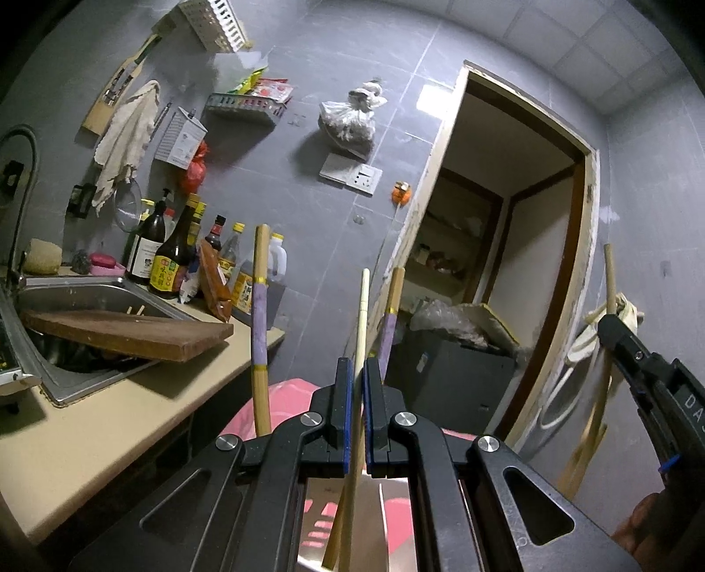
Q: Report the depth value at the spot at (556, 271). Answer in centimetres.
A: 112.7 centimeters
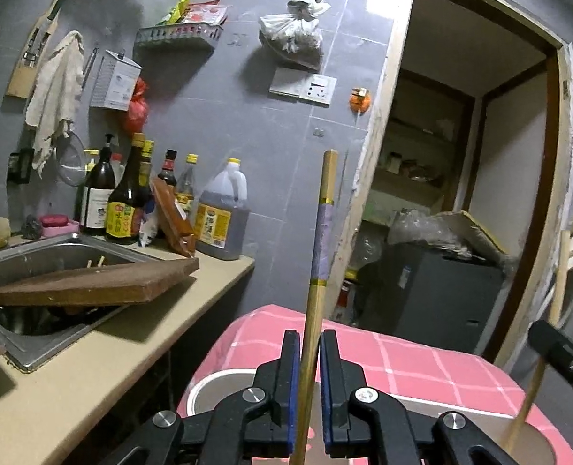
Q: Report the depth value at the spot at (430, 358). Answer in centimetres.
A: 39.5 centimeters
